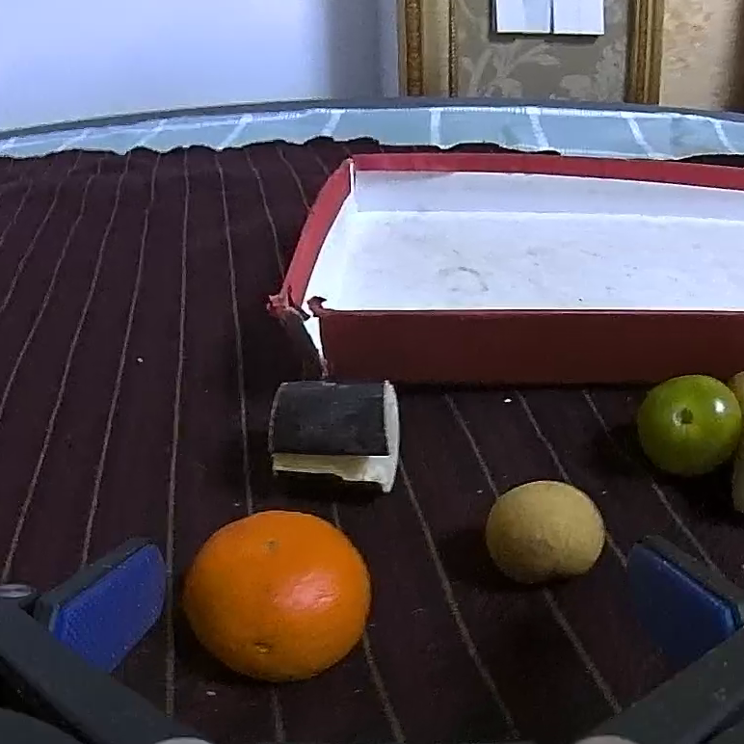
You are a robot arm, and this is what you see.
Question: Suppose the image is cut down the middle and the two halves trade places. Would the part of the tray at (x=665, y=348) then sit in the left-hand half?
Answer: yes

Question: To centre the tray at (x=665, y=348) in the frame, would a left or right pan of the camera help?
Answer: right

